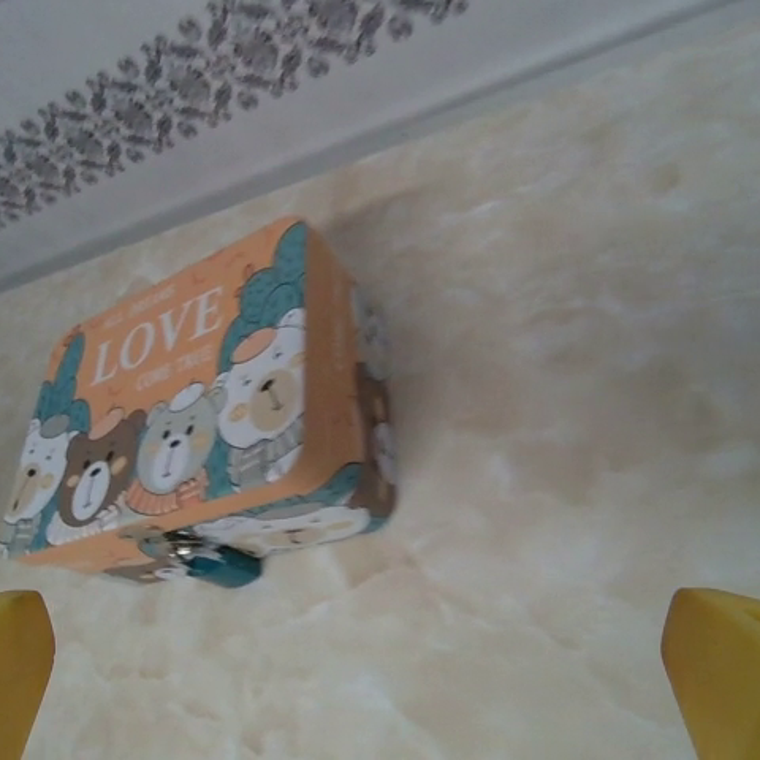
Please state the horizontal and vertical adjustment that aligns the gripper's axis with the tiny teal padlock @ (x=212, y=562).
left 0.06 metres, down 0.12 metres
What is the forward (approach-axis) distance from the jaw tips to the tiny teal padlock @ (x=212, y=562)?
0.15 metres
